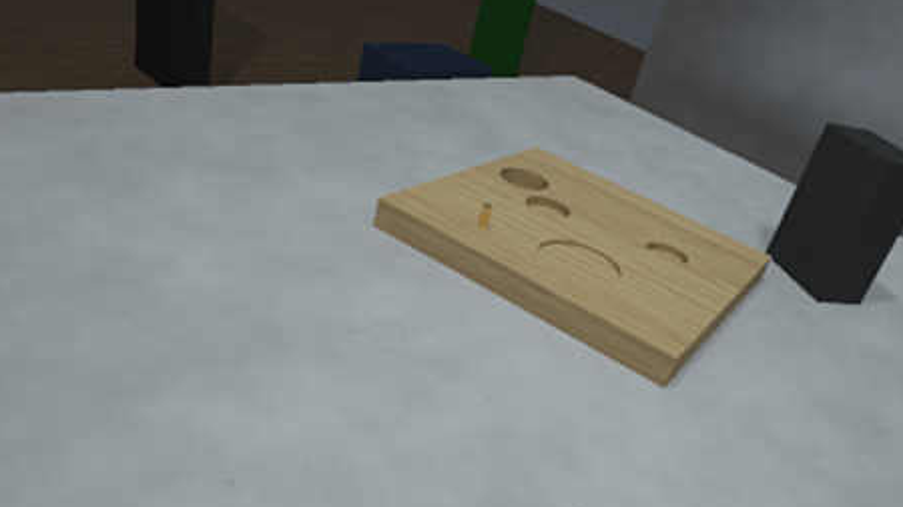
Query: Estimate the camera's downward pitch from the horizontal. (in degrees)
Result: 28
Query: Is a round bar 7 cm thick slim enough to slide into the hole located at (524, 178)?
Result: no
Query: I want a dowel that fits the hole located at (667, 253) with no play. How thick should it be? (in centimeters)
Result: 3
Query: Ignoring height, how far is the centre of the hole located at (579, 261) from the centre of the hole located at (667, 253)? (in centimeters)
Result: 7
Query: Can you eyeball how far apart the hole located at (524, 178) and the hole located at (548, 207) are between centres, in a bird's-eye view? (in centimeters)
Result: 4
